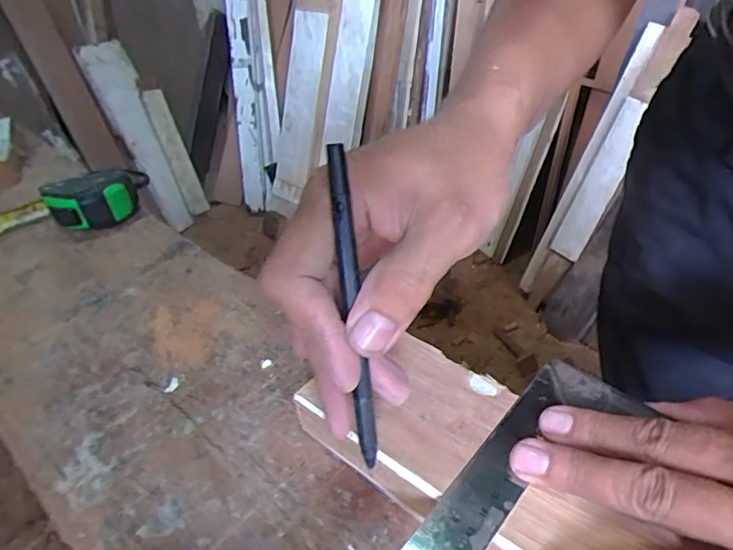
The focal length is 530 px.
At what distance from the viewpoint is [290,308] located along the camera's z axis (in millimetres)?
202

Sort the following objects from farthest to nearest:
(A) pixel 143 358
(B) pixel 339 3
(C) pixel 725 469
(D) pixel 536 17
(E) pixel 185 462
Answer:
(B) pixel 339 3 → (A) pixel 143 358 → (E) pixel 185 462 → (D) pixel 536 17 → (C) pixel 725 469

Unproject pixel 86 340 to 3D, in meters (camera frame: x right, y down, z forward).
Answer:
(-0.216, 0.051, 0.431)

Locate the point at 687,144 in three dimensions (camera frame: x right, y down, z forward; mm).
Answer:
(260, -106, 414)

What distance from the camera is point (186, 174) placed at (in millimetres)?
2036

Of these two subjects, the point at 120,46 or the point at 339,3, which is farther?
the point at 120,46

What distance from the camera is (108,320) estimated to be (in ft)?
1.46

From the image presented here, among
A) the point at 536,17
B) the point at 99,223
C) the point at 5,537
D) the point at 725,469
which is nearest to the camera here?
the point at 725,469

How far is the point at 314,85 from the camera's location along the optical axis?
166.5cm

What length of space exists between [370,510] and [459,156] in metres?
0.20

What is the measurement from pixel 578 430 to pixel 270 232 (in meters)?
1.96

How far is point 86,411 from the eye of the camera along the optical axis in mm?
375

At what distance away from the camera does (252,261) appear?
192.8cm

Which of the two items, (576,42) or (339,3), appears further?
(339,3)

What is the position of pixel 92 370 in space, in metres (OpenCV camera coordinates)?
(-0.199, 0.069, 0.406)

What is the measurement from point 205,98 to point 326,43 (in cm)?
75.7

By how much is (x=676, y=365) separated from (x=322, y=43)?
144.3cm

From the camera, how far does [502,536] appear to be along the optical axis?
0.21 meters

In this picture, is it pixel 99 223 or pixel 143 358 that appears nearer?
pixel 143 358

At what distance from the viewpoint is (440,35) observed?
157.9cm

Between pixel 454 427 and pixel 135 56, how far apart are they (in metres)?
2.06

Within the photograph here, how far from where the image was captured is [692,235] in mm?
428

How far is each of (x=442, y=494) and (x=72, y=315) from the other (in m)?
0.36
